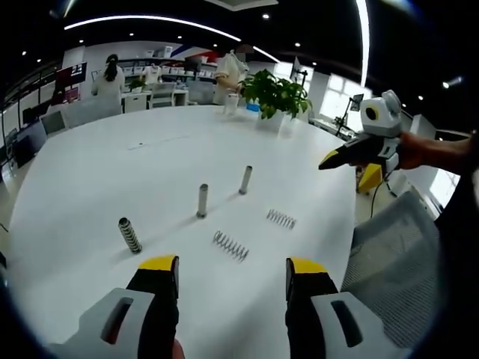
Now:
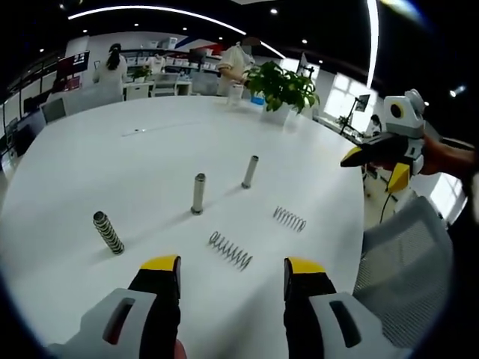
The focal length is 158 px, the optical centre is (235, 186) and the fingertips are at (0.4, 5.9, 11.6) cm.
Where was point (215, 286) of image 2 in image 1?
[219, 282]
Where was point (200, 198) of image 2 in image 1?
[204, 204]
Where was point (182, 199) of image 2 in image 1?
[188, 206]
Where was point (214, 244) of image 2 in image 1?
[217, 241]
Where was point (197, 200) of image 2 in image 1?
[202, 206]
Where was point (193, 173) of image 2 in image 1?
[196, 183]
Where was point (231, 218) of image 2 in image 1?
[231, 220]
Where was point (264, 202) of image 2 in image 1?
[259, 206]
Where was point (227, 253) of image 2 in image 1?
[228, 248]
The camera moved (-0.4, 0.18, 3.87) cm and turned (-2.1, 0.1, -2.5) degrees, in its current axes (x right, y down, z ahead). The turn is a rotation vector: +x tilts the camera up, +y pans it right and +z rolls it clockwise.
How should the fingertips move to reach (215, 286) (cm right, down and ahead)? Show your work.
Match in image 1: (219, 282)
Lens distortion: too large to triangulate
Estimated depth ≈ 13.4 cm
Right of the camera ≈ -2.0 cm
Down from the camera ≈ 10.0 cm
Offset = (right, down, depth) − fingertips = (-2.0, 10.0, 13.4) − (0.4, 5.9, 11.6) = (-2.4, 4.1, 1.8) cm
Between the fingers? no
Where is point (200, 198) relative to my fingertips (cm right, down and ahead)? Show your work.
Match in image 1: (204, 204)
Lens distortion: small
Corrected for the turn = (204, 204) rotated by (2.1, -0.1, 2.5) degrees = (203, 197)
Parallax in x = 203 − 200 = 3 px, too small to triangulate
Estimated depth ≈ 18.9 cm
Right of the camera = (x − centre x) × depth ÷ focal length = (200 − 235) × 18.9 ÷ 158 = -4.2 cm
Down from the camera = (y − centre y) × depth ÷ focal length = (198 − 186) × 18.9 ÷ 158 = 1.4 cm
Offset = (right, down, depth) − fingertips = (-4.2, 1.4, 18.9) − (0.4, 5.9, 11.6) = (-4.6, -4.5, 7.3) cm
Between the fingers? no
